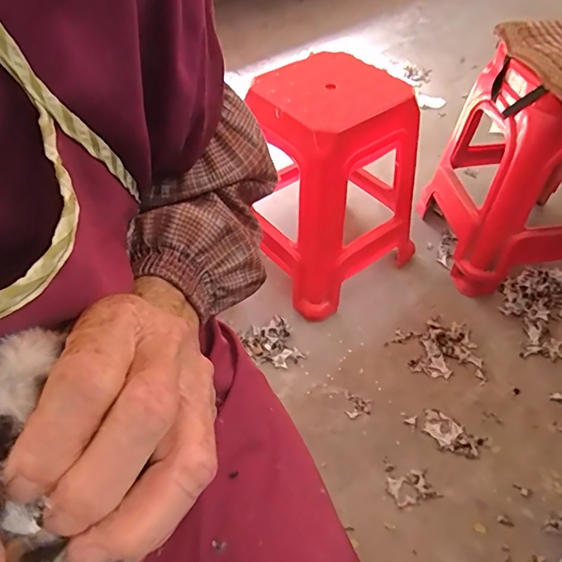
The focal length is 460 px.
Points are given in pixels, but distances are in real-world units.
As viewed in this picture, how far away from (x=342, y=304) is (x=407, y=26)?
196.7 centimetres

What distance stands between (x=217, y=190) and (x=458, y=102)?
1815 millimetres

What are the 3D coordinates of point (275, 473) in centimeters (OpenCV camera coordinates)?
(-0.4, 14.1, 34.0)

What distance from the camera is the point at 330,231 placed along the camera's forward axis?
40.56 inches

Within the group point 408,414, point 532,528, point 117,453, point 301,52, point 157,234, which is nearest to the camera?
point 117,453

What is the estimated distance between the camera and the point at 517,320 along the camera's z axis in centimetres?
116.5

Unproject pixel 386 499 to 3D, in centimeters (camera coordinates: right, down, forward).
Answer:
(20.7, 43.0, 91.0)

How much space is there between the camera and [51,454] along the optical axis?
0.132m

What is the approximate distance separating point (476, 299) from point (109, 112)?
3.927 ft

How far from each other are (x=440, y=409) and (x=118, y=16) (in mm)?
1006

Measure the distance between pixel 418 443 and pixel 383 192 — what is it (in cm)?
63.2

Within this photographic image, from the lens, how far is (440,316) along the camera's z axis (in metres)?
1.162

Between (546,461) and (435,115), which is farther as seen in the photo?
(435,115)

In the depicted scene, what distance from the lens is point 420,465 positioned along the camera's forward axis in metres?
0.942

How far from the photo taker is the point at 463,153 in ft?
4.541

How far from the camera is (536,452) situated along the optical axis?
962mm

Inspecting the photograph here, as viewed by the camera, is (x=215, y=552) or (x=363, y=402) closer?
(x=215, y=552)

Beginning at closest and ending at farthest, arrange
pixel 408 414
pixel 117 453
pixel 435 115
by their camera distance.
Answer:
1. pixel 117 453
2. pixel 408 414
3. pixel 435 115

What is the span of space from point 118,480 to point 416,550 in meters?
0.891

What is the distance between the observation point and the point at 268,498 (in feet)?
1.074

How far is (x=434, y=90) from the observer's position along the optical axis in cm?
194.2

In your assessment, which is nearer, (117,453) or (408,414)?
(117,453)

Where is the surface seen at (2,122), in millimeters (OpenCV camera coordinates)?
(-102, -58, 169)
